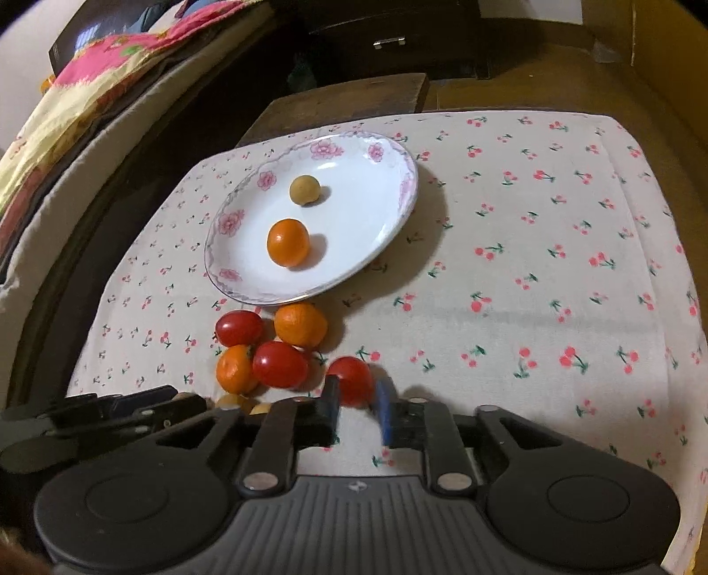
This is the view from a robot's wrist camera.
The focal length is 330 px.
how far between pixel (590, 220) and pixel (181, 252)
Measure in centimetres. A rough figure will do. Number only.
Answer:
39
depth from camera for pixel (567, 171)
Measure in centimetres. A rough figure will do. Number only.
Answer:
21
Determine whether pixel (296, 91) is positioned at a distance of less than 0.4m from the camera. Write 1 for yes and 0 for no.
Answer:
0
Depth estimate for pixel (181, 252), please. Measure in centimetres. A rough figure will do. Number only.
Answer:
33
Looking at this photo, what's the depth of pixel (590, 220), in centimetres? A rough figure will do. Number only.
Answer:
19
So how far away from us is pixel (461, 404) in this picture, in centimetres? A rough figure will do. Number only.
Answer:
17
